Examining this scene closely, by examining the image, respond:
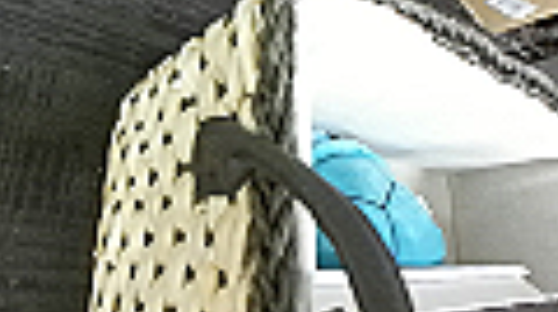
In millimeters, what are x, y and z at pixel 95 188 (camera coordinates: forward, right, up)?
(460, -203, -36)

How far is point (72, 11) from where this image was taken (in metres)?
0.460

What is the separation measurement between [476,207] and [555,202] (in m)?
0.075

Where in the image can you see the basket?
(183, 258)

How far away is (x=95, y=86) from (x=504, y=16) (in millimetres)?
517

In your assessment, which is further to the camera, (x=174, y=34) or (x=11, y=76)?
(x=174, y=34)

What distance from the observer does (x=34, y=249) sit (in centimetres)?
42.2

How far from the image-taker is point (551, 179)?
1.334ft

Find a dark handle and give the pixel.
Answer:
[341, 211]

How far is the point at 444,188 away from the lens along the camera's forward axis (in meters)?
0.477

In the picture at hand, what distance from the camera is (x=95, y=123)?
1.529ft

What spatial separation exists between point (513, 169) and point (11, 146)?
514 millimetres

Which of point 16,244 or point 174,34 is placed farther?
point 174,34

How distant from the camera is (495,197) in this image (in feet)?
1.448

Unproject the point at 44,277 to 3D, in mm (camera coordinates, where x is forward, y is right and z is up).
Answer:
(424, -240, -124)

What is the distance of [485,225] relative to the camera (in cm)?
44.5

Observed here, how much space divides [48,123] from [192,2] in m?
0.240

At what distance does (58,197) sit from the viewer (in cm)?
43.8

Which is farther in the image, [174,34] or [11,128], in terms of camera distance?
[174,34]
